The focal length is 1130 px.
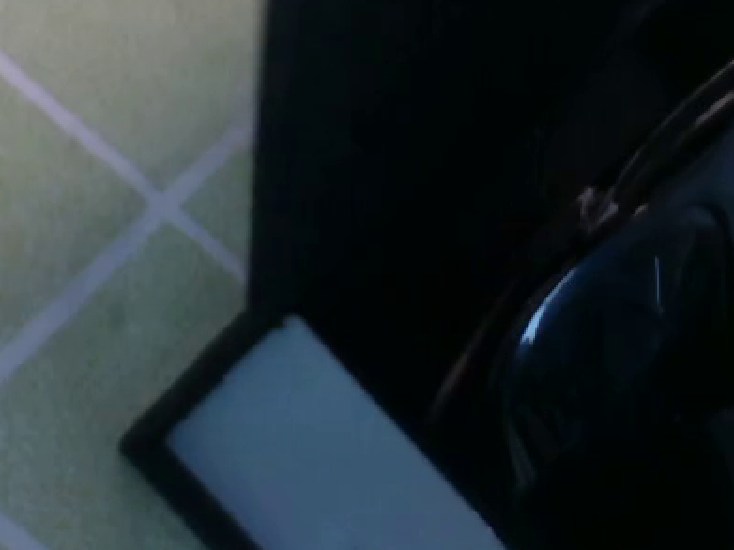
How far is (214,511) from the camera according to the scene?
0.417ft

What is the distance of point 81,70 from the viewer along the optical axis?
15.3cm

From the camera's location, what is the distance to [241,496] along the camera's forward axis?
0.410 feet

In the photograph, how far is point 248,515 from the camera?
0.411 ft

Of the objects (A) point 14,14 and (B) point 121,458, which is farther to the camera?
(A) point 14,14

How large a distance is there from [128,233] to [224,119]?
0.027 m

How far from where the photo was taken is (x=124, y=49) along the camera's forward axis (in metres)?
0.159

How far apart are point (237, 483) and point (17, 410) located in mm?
26

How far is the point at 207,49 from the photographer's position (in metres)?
0.168

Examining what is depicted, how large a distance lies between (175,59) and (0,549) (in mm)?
76

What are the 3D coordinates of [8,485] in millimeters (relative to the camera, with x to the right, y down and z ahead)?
(-38, 23, 121)

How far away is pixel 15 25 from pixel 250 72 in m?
0.035

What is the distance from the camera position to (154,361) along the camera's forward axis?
137 millimetres

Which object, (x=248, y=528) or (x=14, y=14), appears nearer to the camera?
(x=248, y=528)

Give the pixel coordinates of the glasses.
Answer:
(695, 284)

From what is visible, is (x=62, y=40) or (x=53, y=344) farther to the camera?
(x=62, y=40)

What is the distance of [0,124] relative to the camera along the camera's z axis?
0.142m

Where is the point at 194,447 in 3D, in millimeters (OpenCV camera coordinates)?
(-19, 19, 126)

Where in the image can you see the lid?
(472, 38)
